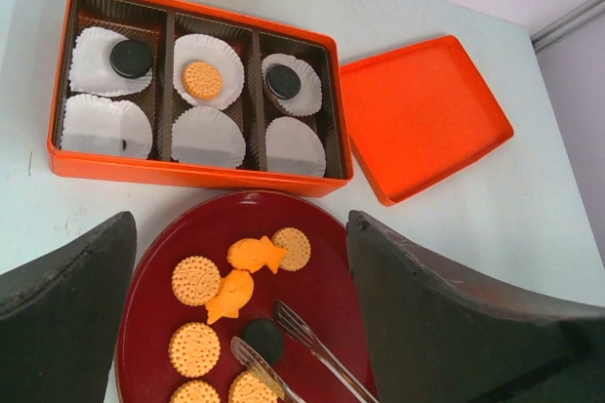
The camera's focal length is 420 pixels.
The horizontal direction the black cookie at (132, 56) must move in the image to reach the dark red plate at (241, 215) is right.
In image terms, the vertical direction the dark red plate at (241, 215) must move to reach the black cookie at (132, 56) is up.
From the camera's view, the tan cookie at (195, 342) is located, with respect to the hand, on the left.
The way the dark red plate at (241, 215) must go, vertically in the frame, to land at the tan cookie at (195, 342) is down.
